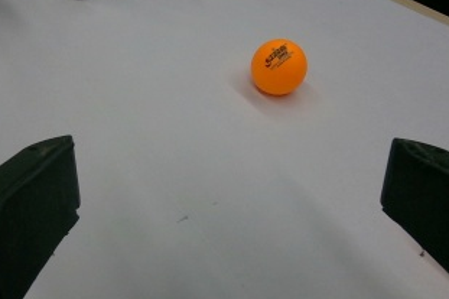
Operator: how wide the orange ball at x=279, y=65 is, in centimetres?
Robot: Approx. 3.8 cm
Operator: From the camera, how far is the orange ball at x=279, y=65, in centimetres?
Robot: Approx. 21.2 cm
